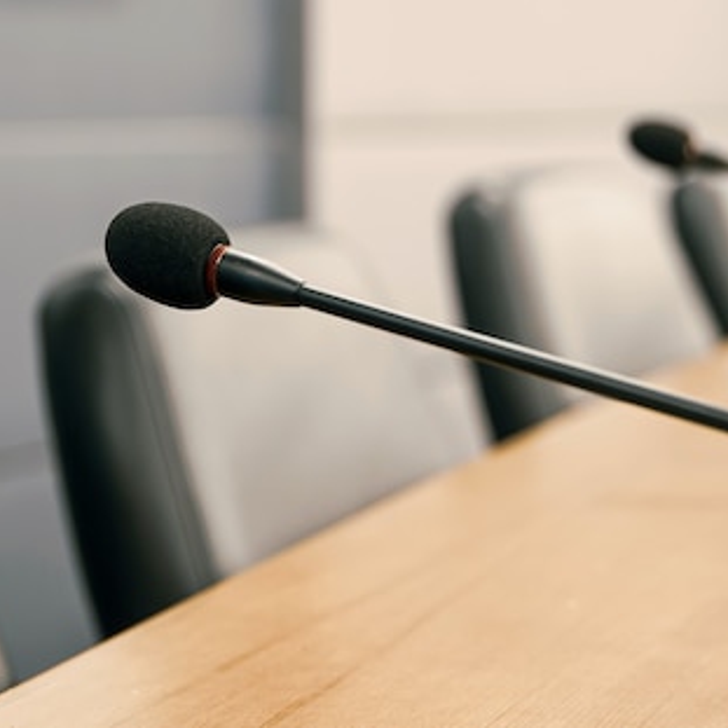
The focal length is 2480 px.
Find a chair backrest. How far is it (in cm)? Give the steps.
Pixel: (223, 427)
Edge pixels: (64, 464), (415, 380)
Apparent size = sqrt((415 - 64)**2 + (464 - 380)**2) = 361 px
Actual size ~ 36.0 cm
Depth = focal length * actual size / apparent size = 2480 * 36.0 / 361 = 247.3 cm
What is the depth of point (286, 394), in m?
2.647
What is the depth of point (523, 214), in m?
3.246
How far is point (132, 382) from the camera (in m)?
2.418
